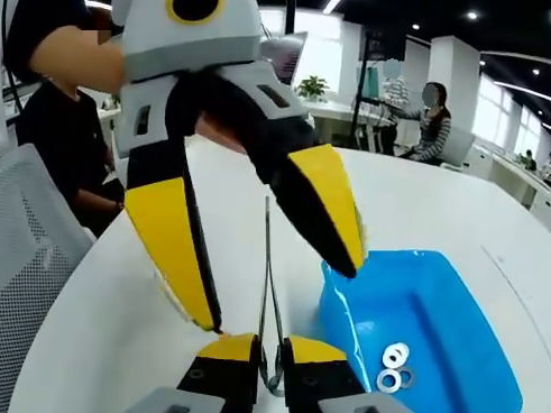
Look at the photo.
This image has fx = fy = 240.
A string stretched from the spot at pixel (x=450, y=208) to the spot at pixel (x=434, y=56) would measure 452.4 cm.
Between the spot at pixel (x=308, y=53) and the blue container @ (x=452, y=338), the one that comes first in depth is the blue container @ (x=452, y=338).
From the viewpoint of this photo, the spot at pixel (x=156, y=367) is 12.3 cm away.
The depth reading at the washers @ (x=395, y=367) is 12.7 cm.
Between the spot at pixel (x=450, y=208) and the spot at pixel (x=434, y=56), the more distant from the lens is the spot at pixel (x=434, y=56).
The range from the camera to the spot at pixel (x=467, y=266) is 23.9 cm.
